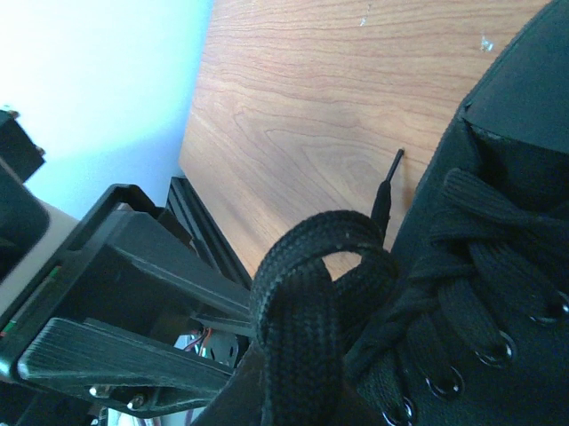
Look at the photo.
Q: Which one is farther, camera-wise: the surface at [191, 65] or the surface at [305, 43]? Answer in a sentence.
A: The surface at [191, 65] is the more distant one.
Q: Identify whichever of the surface at [389, 233] and the surface at [452, 150] lies farther from the camera. Tell me briefly.
A: The surface at [389, 233], by depth.
Q: Estimate the distance between the camera and the surface at [180, 400]. Round it. Tell me briefly.
A: About 0.13 meters.
